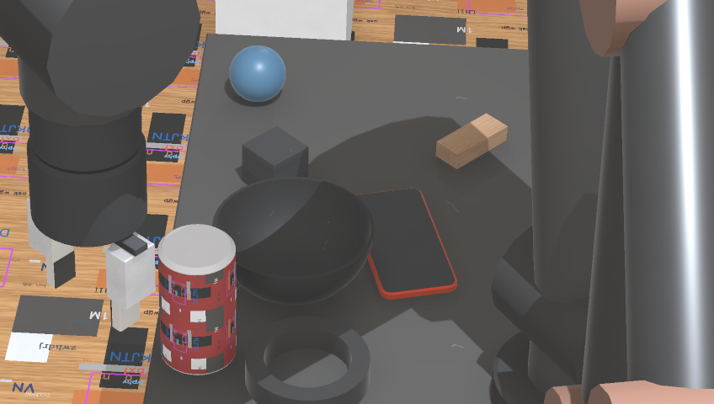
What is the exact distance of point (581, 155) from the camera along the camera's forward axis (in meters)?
1.759

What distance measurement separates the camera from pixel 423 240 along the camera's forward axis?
2145 mm

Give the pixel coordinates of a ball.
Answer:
(257, 73)

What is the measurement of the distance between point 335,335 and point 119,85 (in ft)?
2.094

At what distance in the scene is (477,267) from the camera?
2.130 m

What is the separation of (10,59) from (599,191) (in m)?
2.436

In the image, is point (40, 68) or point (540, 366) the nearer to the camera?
point (40, 68)

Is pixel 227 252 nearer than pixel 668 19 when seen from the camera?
No

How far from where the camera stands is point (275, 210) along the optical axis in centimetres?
213.4

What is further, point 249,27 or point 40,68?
point 249,27

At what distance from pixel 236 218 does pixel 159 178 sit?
1579 mm

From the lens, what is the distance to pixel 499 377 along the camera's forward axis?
196.2cm

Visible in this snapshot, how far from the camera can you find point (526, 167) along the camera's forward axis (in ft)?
7.382

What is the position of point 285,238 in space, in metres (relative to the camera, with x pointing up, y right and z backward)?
(-0.034, -0.066, -2.136)

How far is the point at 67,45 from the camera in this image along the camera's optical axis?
4.516 ft

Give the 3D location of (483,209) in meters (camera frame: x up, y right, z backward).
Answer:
(-0.007, 0.121, -2.197)

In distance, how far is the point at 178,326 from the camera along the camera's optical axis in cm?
196.8

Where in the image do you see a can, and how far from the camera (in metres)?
(197,299), 1.945 metres

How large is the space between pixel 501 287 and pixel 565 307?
75 mm
